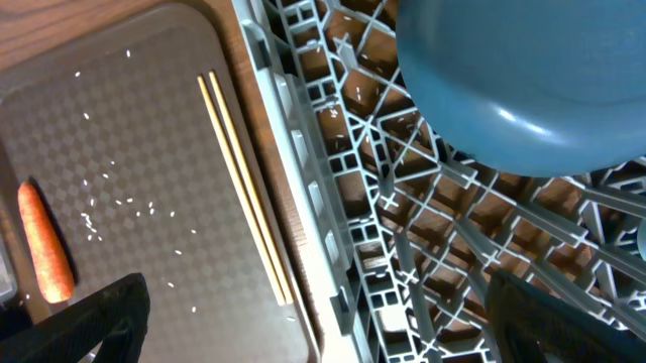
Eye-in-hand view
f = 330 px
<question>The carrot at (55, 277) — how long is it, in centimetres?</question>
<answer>About 13.2 cm</answer>
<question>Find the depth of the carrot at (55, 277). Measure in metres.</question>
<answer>About 0.353 m</answer>
